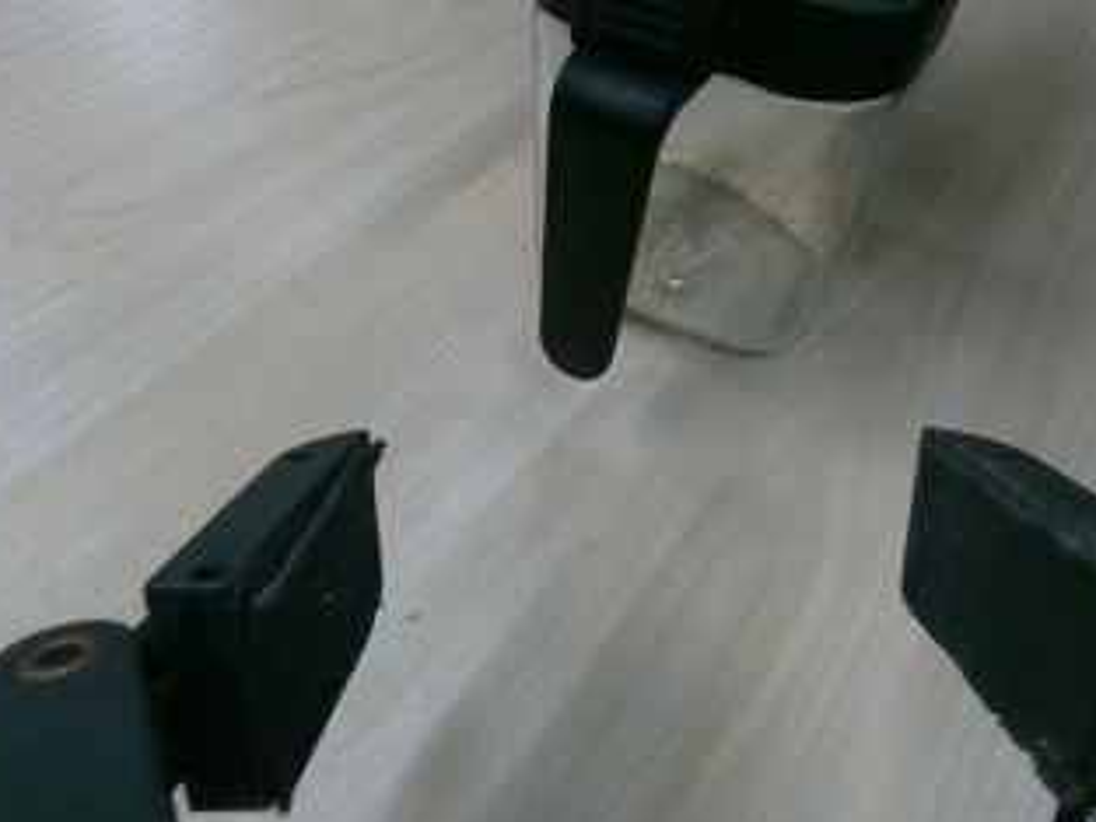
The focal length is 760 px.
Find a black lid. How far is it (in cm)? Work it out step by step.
Position in the image: (828, 50)
Endpoints: (730, 50), (929, 50)
Apparent span = 929 - 730 = 199 px
Actual span ≈ 3.2 cm
Depth = focal length × actual span / apparent span = 760 × 3.2 / 199 = 12.2 cm
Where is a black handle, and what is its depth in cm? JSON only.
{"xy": [649, 43], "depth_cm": 11.3}
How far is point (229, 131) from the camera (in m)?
0.23
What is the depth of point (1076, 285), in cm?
20.1
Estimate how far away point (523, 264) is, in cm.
19.6
